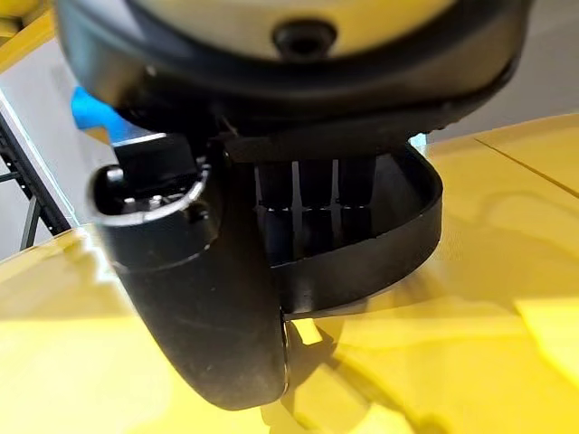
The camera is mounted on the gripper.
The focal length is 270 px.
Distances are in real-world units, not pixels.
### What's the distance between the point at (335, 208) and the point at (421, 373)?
The segment joining the point at (335, 208) and the point at (421, 373) has a length of 8.7 cm.

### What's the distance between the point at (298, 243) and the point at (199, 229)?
The segment joining the point at (298, 243) and the point at (199, 229) has a length of 9.0 cm.

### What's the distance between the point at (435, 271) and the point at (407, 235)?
The segment joining the point at (435, 271) and the point at (407, 235) has a length of 5.5 cm.

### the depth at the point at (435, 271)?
The point at (435, 271) has a depth from the camera of 15.2 cm.

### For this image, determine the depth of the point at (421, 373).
The point at (421, 373) sits 10.7 cm from the camera.

